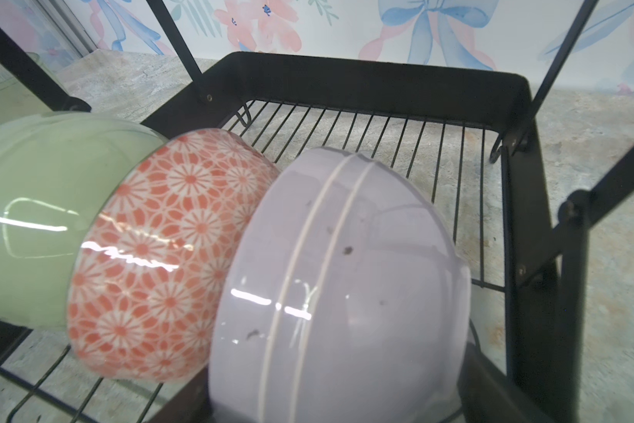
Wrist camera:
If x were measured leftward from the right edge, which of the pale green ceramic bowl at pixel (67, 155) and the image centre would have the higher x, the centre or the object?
the object

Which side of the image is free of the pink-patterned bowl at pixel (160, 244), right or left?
right

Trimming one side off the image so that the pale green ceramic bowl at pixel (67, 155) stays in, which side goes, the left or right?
right

